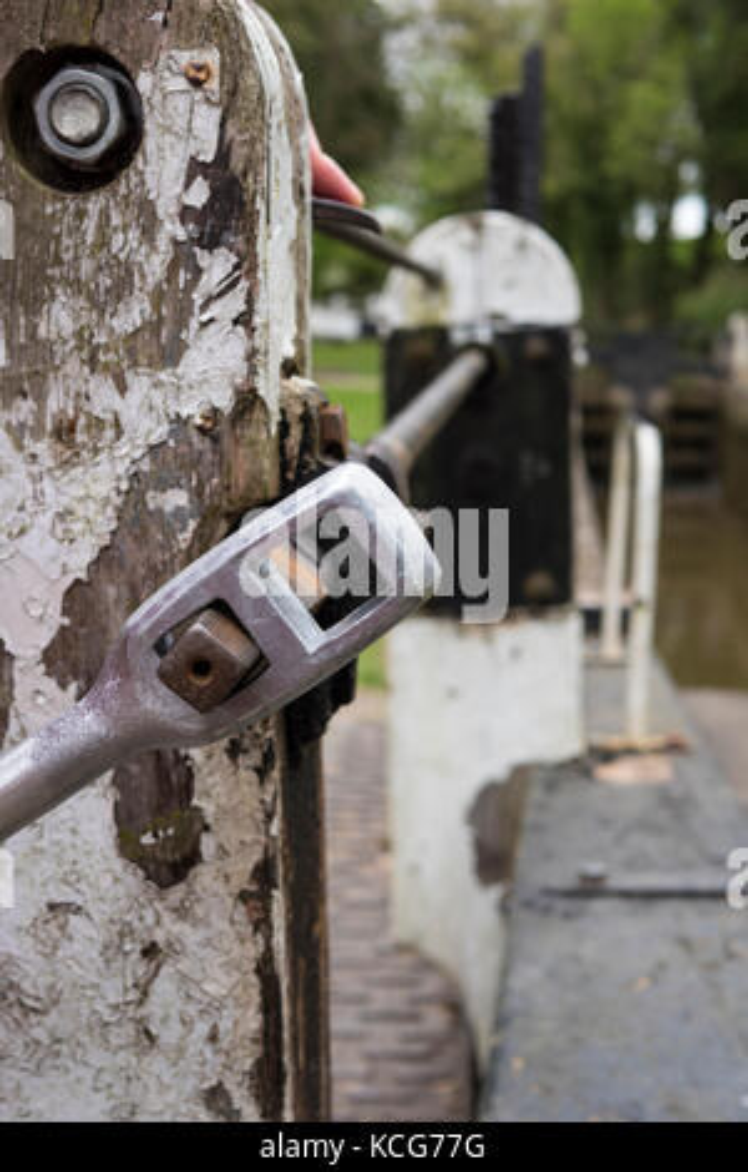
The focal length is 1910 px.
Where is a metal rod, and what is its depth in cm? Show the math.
Position in the image: (430, 412)
Endpoints: (385, 462), (484, 352)
Size in pixels = √((484 - 385)² + (462 - 352)²) = 148 px
Actual size ≈ 21.7 cm
Depth = focal length × actual size / size in pixels = 1910 × 21.7 / 148 = 280.0 cm
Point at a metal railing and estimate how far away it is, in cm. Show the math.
Position in the image: (642, 562)
Endpoints: (632, 739), (637, 417)
Size in pixels = √((637 - 632)² + (739 - 417)²) = 322 px
Actual size ≈ 73.7 cm
Depth = focal length × actual size / size in pixels = 1910 × 73.7 / 322 = 437.2 cm
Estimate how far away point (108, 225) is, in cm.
173.3
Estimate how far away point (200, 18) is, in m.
1.703
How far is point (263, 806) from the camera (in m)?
1.826
